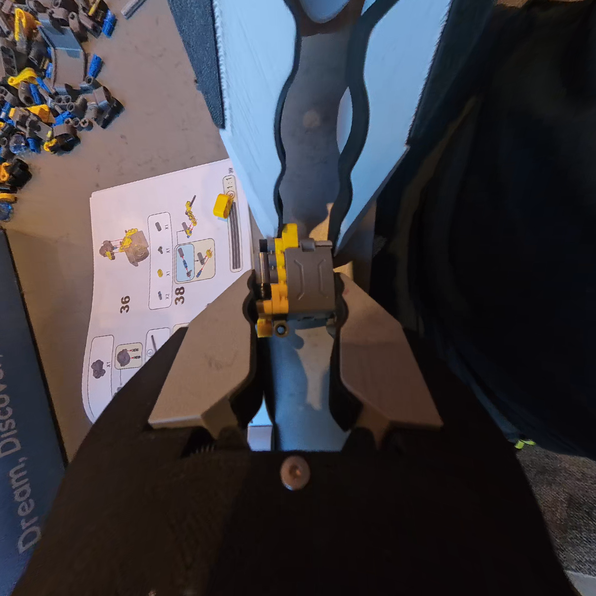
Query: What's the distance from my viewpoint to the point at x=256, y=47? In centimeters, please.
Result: 7.8 centimeters
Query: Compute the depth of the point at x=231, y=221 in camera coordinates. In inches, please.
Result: 6.8 inches
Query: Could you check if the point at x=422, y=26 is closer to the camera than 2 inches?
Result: No
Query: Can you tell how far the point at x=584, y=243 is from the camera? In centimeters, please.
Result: 11.3 centimeters
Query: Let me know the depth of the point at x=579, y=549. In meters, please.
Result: 0.679 meters
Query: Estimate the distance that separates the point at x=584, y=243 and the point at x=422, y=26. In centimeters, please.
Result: 11.4 centimeters
